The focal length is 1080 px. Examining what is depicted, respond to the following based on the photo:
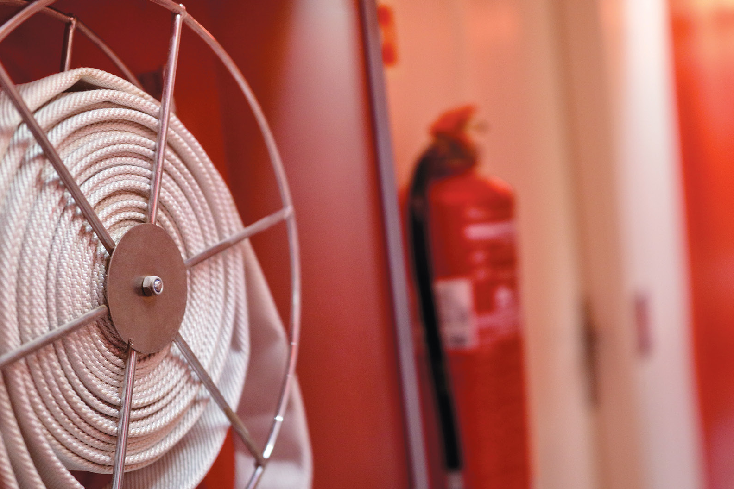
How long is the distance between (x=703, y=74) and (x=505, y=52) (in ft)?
6.10

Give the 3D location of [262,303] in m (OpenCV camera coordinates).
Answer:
(-0.10, 0.06, 1.09)

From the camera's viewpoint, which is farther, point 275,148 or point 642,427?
point 642,427

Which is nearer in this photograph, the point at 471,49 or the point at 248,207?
the point at 248,207

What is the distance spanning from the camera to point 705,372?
348cm

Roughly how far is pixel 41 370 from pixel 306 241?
1.43 feet

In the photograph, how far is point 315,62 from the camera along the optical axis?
121 centimetres

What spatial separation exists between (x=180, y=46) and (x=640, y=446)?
1.83m

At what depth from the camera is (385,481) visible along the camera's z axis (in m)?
1.23

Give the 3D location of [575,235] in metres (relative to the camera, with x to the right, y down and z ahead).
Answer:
(0.49, -0.02, 2.54)

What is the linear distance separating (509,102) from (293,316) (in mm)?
1227

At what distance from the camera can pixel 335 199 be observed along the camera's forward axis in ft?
4.05

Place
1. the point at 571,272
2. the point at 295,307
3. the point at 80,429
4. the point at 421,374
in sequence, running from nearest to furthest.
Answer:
1. the point at 80,429
2. the point at 295,307
3. the point at 421,374
4. the point at 571,272

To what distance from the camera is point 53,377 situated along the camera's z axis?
0.81 meters

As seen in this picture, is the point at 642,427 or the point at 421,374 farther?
the point at 642,427

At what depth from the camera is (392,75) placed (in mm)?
1634

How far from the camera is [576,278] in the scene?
252cm

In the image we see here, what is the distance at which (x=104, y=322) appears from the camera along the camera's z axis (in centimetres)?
86

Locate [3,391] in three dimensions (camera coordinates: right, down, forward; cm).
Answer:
(-25, 10, 76)

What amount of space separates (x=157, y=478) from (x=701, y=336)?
285cm

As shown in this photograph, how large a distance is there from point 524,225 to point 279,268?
117 cm

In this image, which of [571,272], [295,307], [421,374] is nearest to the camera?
[295,307]

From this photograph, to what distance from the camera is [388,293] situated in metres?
1.26
